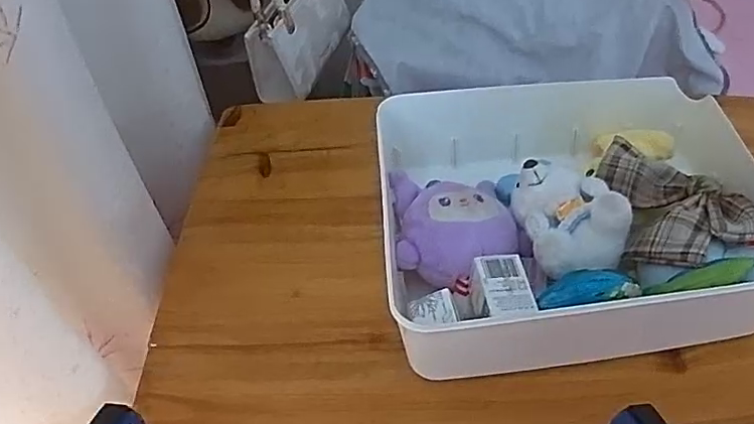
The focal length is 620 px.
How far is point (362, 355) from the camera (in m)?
0.474
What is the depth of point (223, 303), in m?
0.509
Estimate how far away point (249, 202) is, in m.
0.585
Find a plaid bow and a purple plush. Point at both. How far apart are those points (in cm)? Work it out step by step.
Plaid bow: pixel (651, 189), depth ~ 46.6 cm
Purple plush: pixel (450, 226), depth ~ 44.8 cm
Offset in the image plane ~ 17.3 cm
Depth offset = 46.6 - 44.8 = 1.8 cm
Total distance = sqrt(offset in the image plane**2 + depth offset**2) = sqrt(17.3**2 + 1.8**2) = 17.4 cm
